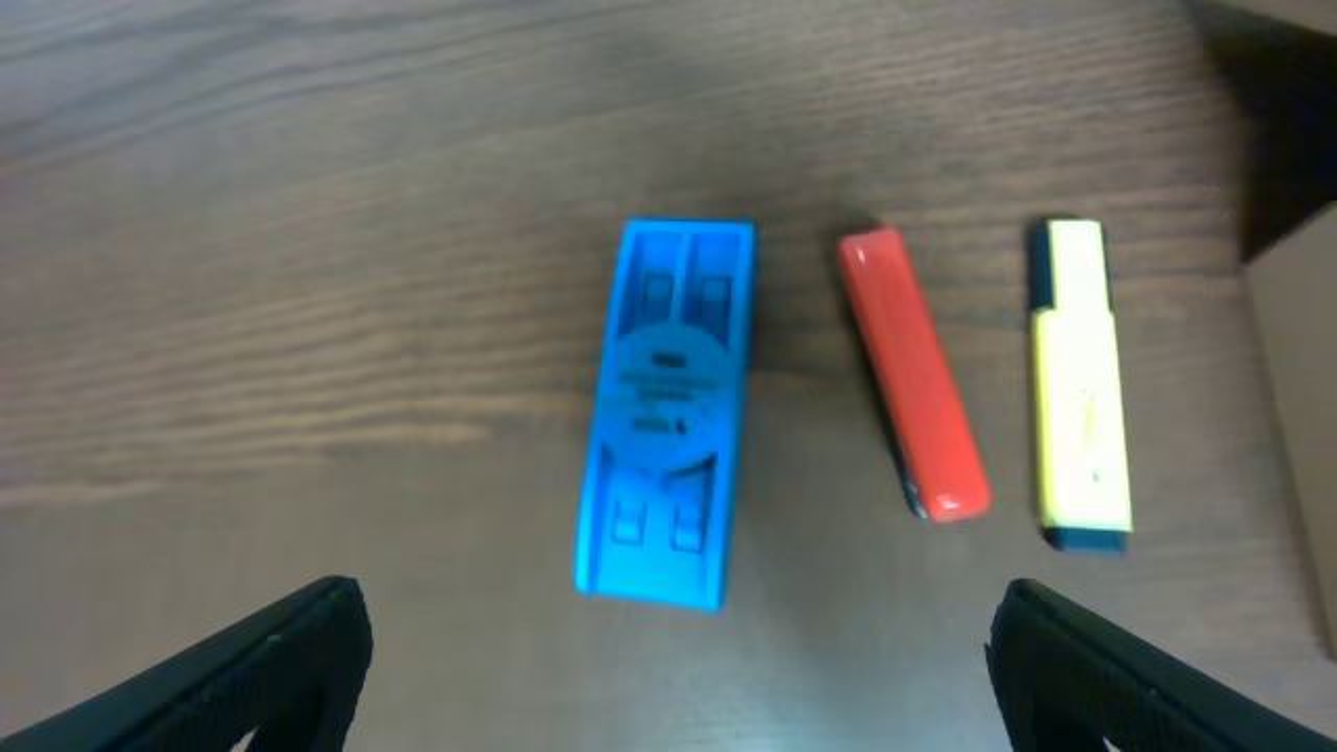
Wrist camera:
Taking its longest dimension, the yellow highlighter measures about 12 centimeters.
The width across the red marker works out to 2 centimeters.
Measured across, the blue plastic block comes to 5 centimeters.
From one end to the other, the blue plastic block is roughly 14 centimeters.
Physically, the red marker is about 10 centimeters in length.
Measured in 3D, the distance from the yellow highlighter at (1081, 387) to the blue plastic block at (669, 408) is 14 centimeters.
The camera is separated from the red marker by 22 centimeters.
